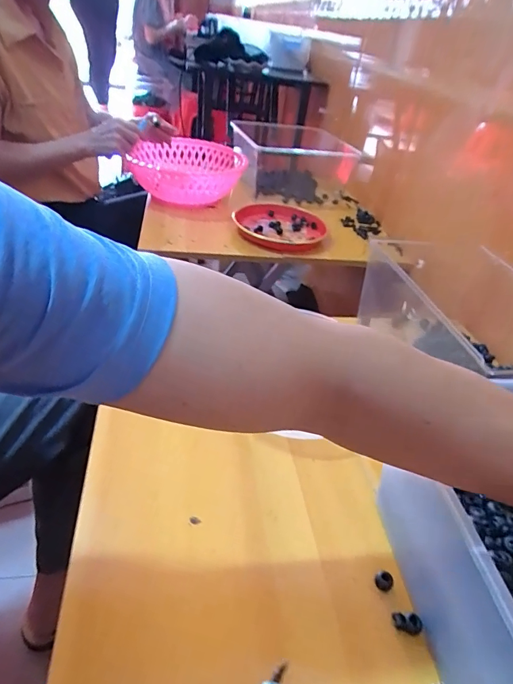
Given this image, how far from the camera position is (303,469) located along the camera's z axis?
1.523 ft

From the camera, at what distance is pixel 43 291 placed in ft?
0.530

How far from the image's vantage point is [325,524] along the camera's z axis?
439mm

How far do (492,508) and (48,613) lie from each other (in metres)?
0.656

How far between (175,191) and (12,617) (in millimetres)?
923

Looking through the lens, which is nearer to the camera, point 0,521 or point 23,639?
point 23,639

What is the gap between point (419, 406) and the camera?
0.232 meters

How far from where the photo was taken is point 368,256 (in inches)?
36.10

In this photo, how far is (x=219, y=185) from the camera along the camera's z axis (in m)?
0.975

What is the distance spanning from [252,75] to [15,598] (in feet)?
5.827

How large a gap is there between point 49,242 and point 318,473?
0.381m

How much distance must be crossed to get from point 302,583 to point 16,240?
1.433 feet

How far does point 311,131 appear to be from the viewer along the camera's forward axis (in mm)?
1292

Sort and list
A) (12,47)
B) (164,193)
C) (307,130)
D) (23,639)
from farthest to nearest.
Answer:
(307,130), (164,193), (12,47), (23,639)

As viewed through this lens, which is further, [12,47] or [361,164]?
[361,164]

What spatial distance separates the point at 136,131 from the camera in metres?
0.921

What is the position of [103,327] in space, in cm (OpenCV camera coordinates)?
(-6.5, -0.6, 17.6)

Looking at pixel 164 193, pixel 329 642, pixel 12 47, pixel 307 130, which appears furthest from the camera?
pixel 307 130

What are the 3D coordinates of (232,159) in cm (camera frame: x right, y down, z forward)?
(-6.4, -48.8, 109.8)

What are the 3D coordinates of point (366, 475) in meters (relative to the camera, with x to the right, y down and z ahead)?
(0.120, 0.146, 0.449)

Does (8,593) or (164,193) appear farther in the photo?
(164,193)

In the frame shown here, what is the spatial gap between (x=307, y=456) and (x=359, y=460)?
0.057m

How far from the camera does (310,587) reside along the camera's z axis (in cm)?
43.9
